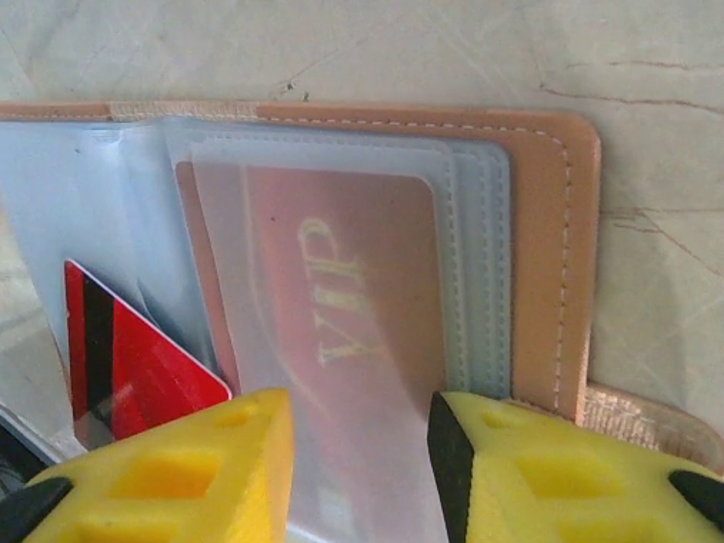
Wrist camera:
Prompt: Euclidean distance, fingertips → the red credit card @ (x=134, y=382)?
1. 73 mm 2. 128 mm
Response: 1. 73 mm

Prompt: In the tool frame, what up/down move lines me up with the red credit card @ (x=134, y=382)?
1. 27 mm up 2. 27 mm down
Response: 2. 27 mm down

